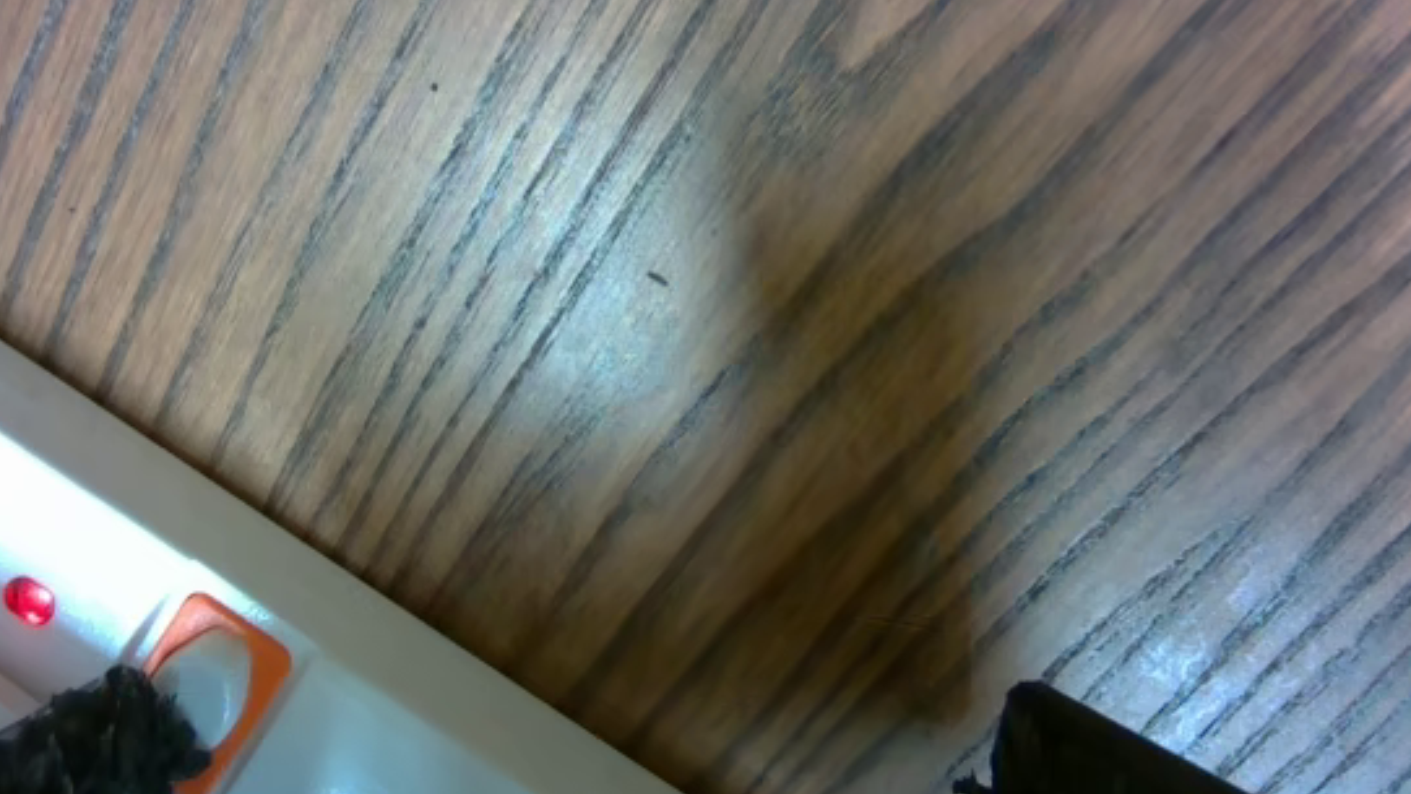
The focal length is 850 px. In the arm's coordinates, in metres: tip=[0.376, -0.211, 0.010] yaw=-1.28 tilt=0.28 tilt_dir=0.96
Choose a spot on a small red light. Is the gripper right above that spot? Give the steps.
Small red light: at (32, 602)
Spot straight below the gripper: (614, 644)
Error right in the picture ≈ -0.068 m
Error up in the picture ≈ 0.010 m
Picture right, in the arm's axes = (cos(yaw), sin(yaw)) = (cos(-1.28), sin(-1.28)) = (0.287, -0.958)
Picture up, in the arm's axes = (-sin(yaw), cos(yaw)) = (0.958, 0.287)
Move = error right * picture right + error up * picture up = -0.068 * (0.287, -0.958) + 0.010 * (0.958, 0.287) = (-0.010, 0.068) m
Target = tip + move = (0.376, -0.211) + (-0.010, 0.068) = (0.366, -0.143) m
Length of the move = sqrt((-0.010)^2 + 0.068^2) = 0.069 m
Lined up (within 0.02 m)? 0.069 >= 0.02, so no
